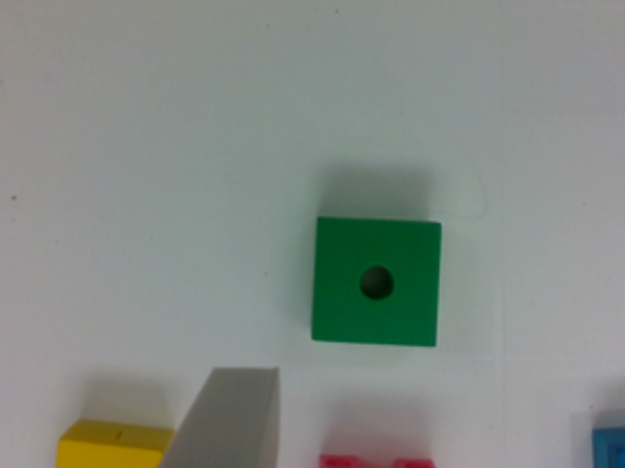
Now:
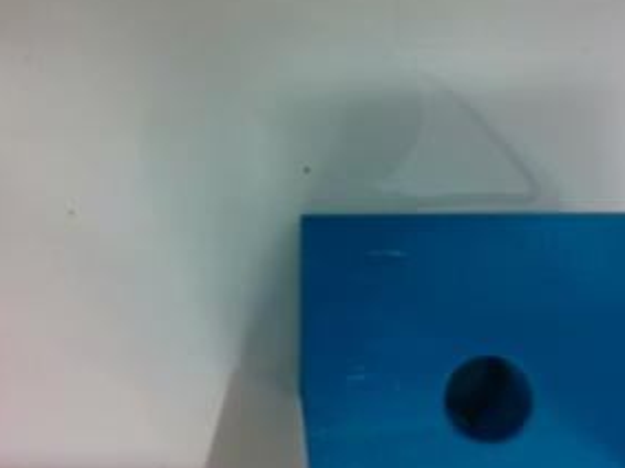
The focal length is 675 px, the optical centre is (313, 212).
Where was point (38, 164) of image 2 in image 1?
[477, 406]
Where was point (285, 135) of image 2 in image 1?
[582, 392]
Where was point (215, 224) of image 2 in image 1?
[551, 432]
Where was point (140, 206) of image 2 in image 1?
[518, 424]
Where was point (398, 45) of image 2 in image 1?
out of view
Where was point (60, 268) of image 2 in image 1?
[485, 450]
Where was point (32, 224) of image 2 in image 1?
[474, 431]
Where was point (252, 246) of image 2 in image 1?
[567, 441]
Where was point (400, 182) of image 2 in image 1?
out of view
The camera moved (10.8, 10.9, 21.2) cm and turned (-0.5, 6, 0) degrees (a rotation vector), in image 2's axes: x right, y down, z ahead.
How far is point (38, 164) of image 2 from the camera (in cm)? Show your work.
Same point in image 1: (477, 406)
Lens distortion: small
Corrected for the turn = (477, 406) rotated by (0.5, -6, 0) degrees = (403, 396)
Shift in x = 403 - 38 = 365 px
Pixels from centre = 403 - 313 = 90 px
Depth = (focal length * move right - pixels from centre * move ahead) / shift = (675 * 10.8 - 90 * 21.2) / 365 = (7290 - 1908) / 365 = 5382 / 365 = 14.7 cm
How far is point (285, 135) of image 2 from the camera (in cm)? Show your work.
Same point in image 1: (582, 392)
Lens distortion: small
Corrected for the turn = (582, 392) rotated by (0.5, -6, 0) degrees = (503, 380)
Shift in y = 380 - 135 = 245 px
Pixels from centre = 380 - 212 = 168 px
Depth = (focal length * move down - pixels from centre * move ahead) / shift = (675 * 10.9 - 168 * 21.2) / 245 = (7357.5 - 3561.6) / 245 = 3795.9 / 245 = 15.5 cm
